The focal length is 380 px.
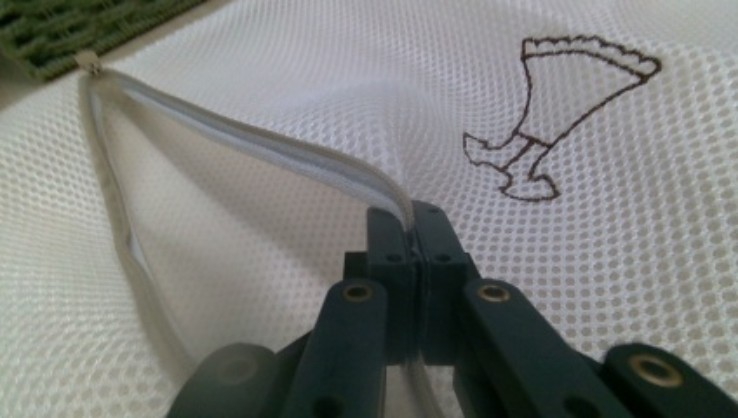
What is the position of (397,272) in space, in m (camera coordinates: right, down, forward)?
(0.006, 0.013, 0.077)

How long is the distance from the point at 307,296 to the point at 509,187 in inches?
3.37

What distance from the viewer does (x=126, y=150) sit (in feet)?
0.591

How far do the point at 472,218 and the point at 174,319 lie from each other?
10.7 centimetres

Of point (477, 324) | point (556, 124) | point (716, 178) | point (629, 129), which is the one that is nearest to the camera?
point (477, 324)

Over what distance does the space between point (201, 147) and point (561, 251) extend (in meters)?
0.154

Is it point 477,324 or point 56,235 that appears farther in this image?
point 56,235

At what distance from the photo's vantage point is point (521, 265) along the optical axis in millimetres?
120

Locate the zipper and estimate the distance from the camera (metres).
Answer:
(263, 152), 0.145 metres

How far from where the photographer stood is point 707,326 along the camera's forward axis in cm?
9.1

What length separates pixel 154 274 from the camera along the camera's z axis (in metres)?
0.140

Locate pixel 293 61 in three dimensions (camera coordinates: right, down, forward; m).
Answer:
(-0.041, -0.080, 0.206)

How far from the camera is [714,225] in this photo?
97mm

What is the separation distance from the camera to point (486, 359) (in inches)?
2.33

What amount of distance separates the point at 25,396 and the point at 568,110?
19.7cm

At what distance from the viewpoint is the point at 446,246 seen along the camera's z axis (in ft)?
0.275

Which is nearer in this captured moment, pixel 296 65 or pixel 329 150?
pixel 329 150

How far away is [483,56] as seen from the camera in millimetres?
185
